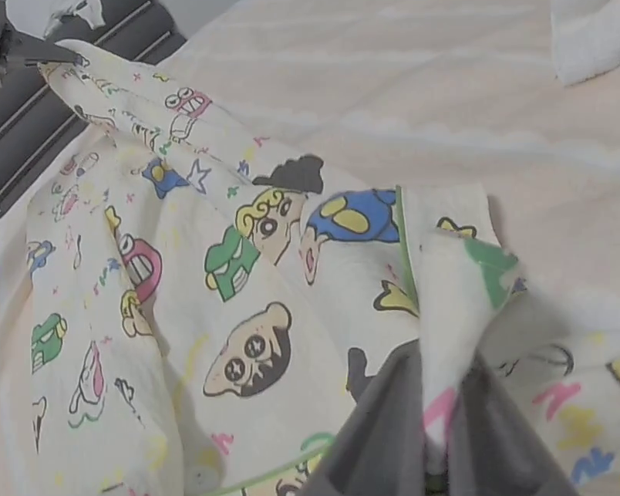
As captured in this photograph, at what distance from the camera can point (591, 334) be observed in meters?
0.121

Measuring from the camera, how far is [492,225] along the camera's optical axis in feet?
0.504

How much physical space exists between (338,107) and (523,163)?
151 mm

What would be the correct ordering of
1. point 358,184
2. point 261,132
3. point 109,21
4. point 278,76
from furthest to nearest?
point 109,21 > point 278,76 > point 261,132 > point 358,184

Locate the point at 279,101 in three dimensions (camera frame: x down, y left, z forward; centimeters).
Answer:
(-12.3, 3.0, 33.5)

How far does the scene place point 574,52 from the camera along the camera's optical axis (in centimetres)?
17.5

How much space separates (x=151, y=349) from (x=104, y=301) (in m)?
0.053

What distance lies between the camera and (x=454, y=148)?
20.0cm

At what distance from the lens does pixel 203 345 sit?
0.701ft

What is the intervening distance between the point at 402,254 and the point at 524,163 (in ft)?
0.281

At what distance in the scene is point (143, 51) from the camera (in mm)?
1808

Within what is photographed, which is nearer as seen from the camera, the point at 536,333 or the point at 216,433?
the point at 536,333

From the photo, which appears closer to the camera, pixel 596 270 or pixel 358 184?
pixel 596 270

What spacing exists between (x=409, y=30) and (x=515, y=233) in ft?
0.759

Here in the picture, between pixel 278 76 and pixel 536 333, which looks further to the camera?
pixel 278 76

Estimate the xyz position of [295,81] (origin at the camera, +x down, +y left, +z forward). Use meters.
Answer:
(-0.146, 0.017, 0.343)

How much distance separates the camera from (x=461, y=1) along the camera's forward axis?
0.953 feet

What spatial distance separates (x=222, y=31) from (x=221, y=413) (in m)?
0.587

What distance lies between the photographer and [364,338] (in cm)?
12.7

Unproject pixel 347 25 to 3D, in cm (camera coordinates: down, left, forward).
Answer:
(-22.3, -3.0, 36.7)

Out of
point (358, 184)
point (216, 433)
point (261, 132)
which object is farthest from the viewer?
point (261, 132)

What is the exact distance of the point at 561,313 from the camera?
13.2cm

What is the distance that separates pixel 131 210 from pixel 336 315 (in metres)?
0.190
